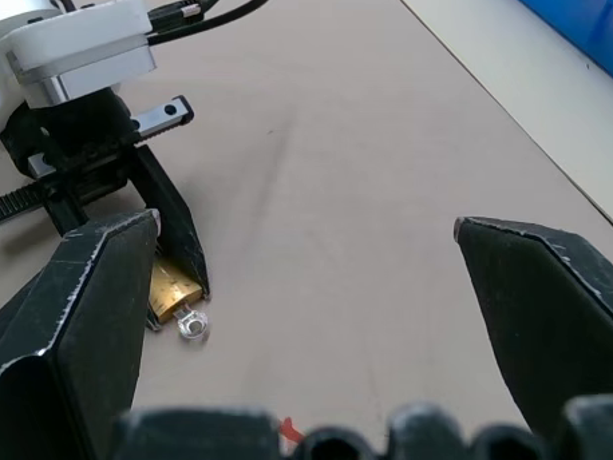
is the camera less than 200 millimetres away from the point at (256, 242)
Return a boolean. False
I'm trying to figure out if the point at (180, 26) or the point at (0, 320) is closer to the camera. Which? point at (0, 320)
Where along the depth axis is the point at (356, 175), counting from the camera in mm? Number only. 311
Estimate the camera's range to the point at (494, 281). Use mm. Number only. 92
